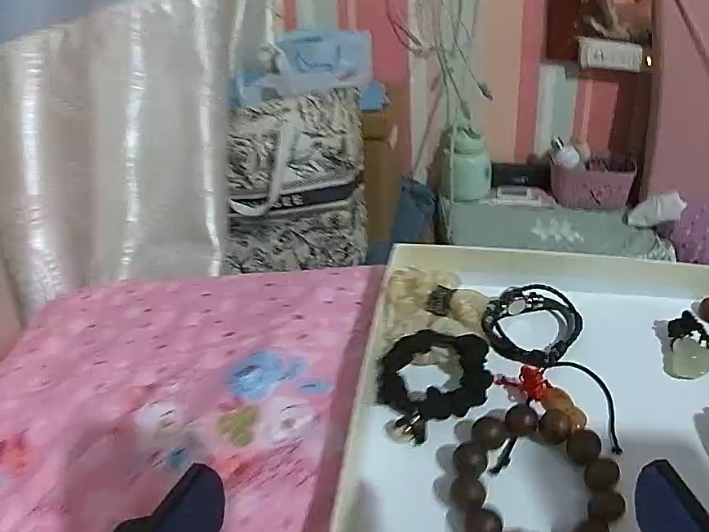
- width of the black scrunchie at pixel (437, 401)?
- 2.7 inches
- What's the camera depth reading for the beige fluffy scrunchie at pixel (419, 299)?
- 13.2 inches
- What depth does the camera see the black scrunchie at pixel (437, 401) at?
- 11.0 inches
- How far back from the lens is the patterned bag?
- 26.9 inches
